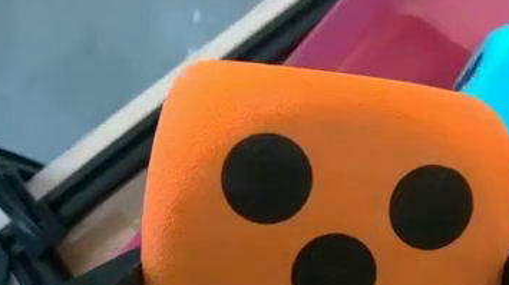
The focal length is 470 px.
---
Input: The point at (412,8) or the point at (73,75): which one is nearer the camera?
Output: the point at (412,8)
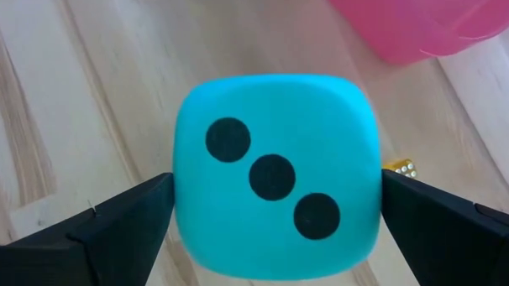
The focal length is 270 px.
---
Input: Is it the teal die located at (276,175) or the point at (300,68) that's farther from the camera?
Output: the point at (300,68)
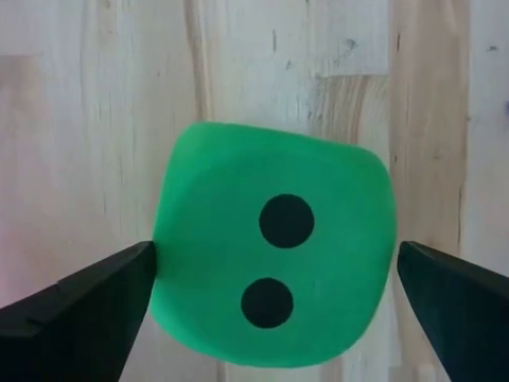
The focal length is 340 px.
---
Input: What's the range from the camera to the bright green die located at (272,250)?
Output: 10.5cm
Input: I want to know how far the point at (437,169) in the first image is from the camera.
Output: 8.8cm
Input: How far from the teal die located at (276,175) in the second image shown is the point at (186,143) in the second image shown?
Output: 3.6cm
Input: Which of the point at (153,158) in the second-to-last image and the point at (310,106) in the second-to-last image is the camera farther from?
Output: the point at (153,158) in the second-to-last image
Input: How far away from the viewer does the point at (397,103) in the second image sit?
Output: 17.6cm
